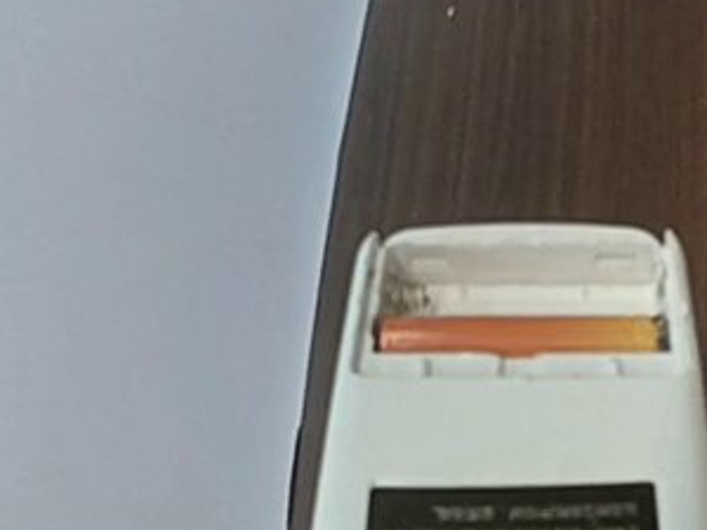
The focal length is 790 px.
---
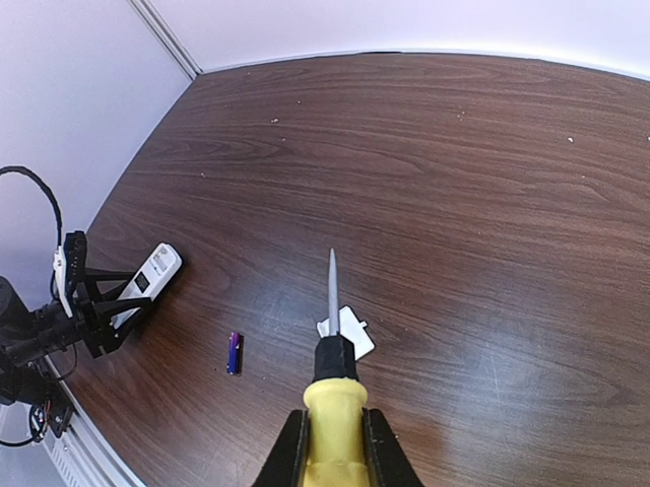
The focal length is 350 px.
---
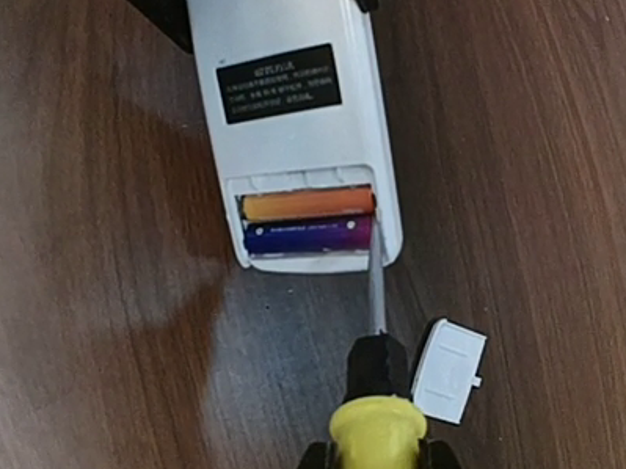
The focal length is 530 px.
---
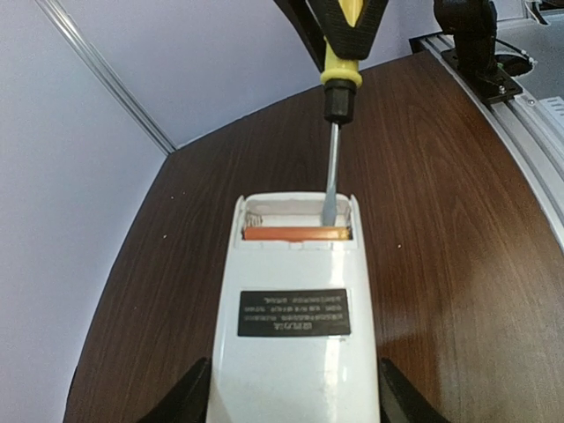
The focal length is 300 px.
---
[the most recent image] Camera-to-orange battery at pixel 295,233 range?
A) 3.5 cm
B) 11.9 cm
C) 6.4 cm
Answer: B)
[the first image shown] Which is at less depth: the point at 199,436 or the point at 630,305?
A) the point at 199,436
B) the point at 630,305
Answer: B)
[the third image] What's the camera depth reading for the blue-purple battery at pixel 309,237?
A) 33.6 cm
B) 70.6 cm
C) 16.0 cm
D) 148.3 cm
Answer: C)
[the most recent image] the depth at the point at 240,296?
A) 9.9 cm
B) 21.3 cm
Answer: A)
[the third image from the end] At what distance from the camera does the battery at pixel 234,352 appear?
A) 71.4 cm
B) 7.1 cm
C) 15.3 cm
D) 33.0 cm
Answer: D)
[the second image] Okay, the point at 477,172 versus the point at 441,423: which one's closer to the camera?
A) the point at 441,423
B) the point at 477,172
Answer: A)
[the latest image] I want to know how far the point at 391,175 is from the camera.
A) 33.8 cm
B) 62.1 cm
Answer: A)
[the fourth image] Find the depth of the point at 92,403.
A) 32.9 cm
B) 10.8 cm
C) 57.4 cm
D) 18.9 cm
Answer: A)
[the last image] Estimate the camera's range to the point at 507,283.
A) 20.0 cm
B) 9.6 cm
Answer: A)
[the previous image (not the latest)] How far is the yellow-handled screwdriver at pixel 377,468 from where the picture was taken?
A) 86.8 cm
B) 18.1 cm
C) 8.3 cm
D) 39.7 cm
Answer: C)
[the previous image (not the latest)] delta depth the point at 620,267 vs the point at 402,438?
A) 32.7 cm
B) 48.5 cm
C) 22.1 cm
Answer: C)
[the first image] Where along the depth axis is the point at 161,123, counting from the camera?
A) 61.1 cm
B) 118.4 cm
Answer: A)
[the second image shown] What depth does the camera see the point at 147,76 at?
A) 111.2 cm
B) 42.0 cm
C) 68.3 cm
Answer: C)
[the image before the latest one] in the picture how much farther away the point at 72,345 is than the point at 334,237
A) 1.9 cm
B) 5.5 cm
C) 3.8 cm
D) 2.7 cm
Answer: B)
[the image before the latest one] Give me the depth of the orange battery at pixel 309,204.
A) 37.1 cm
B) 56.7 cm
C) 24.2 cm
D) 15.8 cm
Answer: D)
